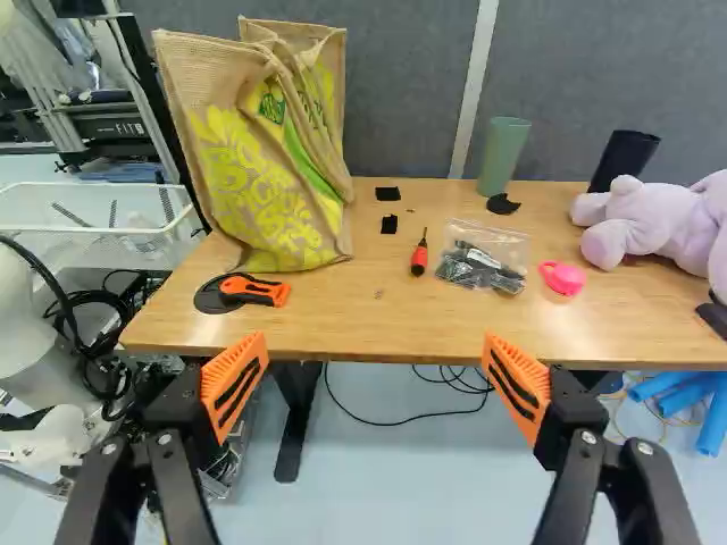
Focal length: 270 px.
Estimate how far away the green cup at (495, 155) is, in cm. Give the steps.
Real size ~ 7.5 cm
Endpoints: (484, 152), (516, 161)
Size in pixels = sqrt((516 - 484)**2 + (161 - 152)**2) = 33 px
Depth = focal length * real size / size in pixels = 270 * 7.5 / 33 = 61.4 cm
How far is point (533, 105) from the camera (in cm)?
69.7
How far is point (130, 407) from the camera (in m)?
0.550
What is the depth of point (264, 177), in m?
0.346
